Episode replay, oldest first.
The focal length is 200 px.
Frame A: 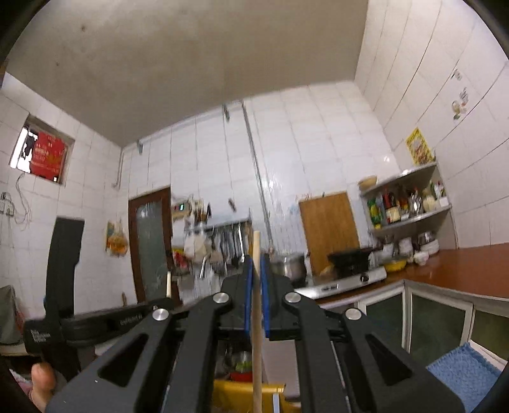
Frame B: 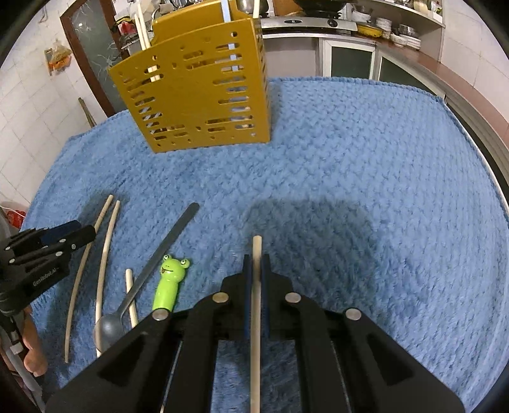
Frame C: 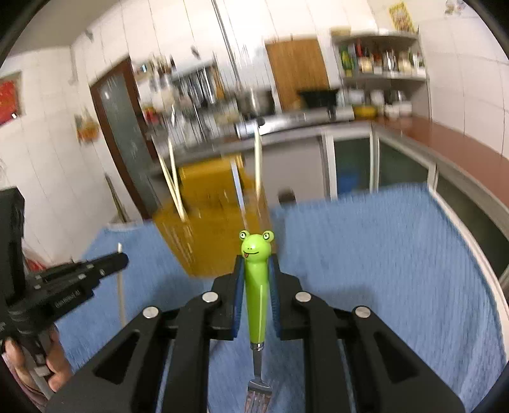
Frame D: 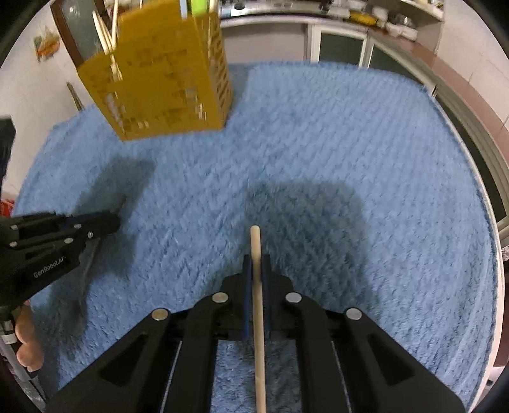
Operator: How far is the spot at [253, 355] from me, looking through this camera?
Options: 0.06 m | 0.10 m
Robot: 0.10 m
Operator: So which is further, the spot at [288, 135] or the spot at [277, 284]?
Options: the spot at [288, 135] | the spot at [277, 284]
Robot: the spot at [288, 135]
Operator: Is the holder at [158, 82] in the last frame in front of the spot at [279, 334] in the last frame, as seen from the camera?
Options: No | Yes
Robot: No
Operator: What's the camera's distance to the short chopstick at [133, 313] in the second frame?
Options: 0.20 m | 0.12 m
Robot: 0.12 m
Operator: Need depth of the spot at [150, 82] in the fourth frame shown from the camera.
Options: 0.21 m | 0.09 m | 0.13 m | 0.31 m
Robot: 0.13 m
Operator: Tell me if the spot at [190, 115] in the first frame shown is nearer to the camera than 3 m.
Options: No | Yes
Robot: Yes
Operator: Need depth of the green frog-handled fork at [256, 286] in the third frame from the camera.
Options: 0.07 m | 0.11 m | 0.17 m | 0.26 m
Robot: 0.11 m
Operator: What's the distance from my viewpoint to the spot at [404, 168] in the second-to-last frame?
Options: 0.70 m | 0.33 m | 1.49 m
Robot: 0.70 m
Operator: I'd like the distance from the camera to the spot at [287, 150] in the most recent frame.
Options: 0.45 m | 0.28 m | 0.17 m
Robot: 0.17 m
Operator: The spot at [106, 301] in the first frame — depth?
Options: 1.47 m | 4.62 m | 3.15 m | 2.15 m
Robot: 1.47 m
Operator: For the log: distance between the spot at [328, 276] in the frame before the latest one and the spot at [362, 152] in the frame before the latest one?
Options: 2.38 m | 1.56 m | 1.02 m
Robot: 1.02 m
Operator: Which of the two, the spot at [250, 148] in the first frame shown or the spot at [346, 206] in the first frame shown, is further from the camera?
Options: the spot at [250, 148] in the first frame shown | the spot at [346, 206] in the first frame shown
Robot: the spot at [250, 148] in the first frame shown
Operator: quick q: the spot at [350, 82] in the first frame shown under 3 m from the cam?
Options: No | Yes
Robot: Yes
